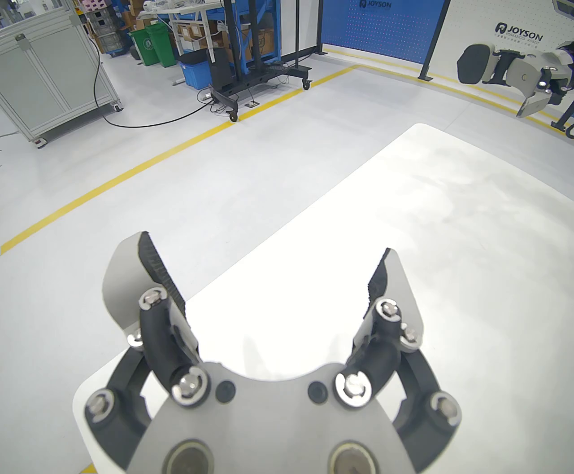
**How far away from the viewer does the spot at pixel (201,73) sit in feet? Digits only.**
7.7

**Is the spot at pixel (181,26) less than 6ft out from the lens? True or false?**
False

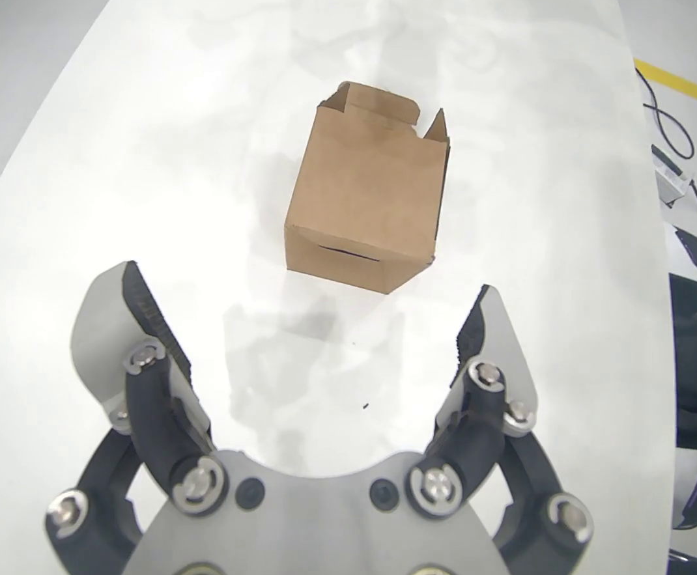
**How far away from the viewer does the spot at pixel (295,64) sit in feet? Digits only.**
0.9

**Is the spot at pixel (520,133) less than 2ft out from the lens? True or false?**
True

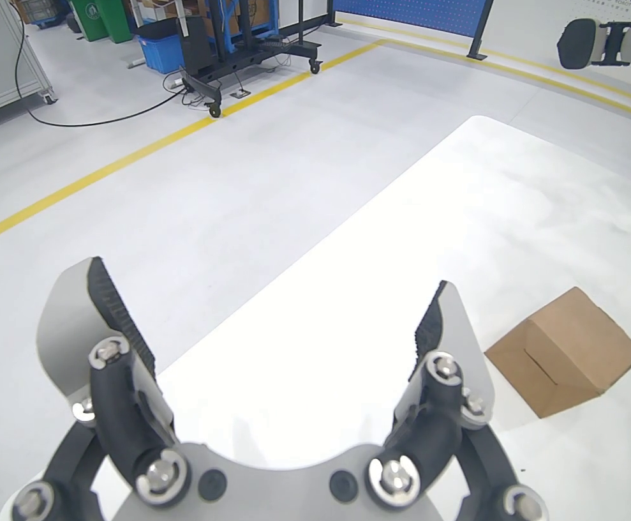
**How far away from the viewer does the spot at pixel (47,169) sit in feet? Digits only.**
5.1

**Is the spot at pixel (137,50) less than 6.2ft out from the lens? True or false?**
False

